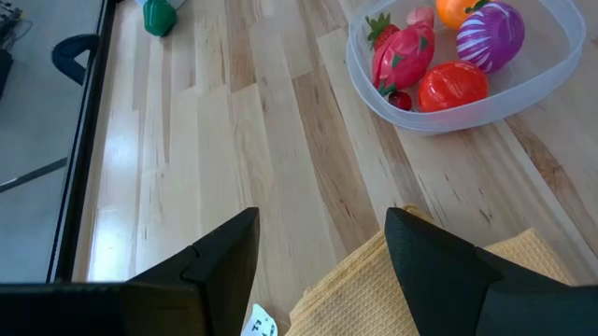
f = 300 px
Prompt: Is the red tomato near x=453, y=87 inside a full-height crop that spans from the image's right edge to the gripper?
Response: yes

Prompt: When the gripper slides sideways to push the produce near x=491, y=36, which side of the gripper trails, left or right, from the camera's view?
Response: left

